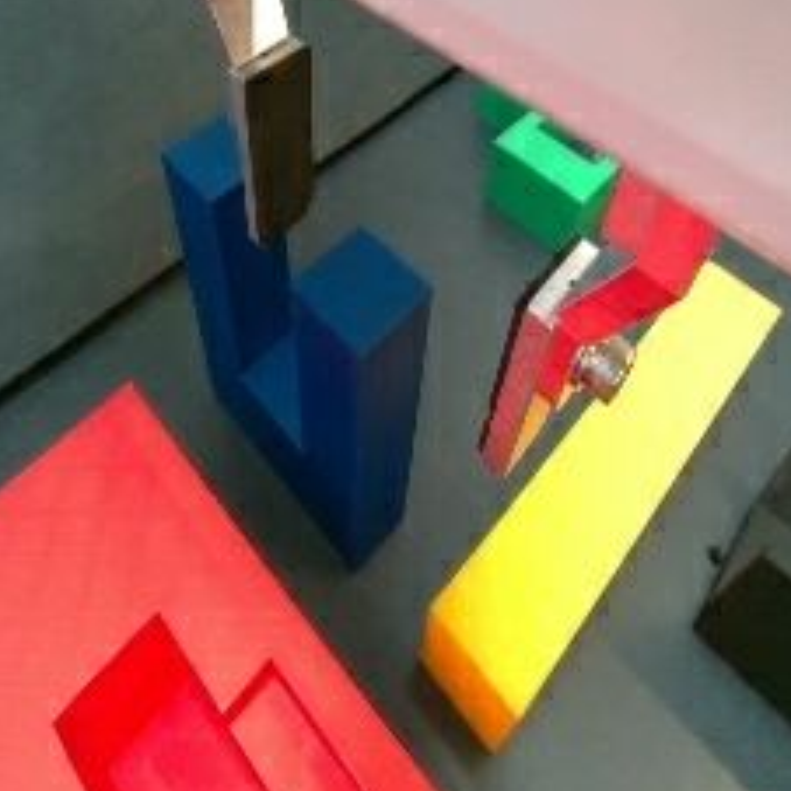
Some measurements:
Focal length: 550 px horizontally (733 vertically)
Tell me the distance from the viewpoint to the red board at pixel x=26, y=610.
16.1 cm

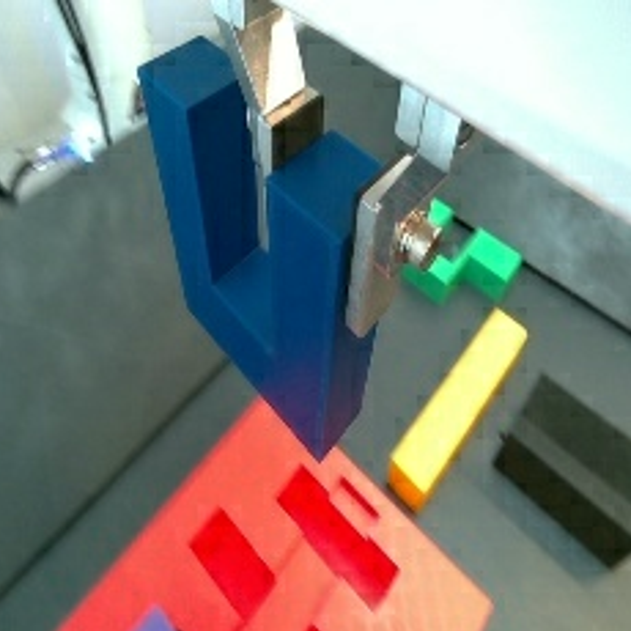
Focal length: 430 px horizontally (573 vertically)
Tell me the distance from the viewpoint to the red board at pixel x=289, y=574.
34.0 cm

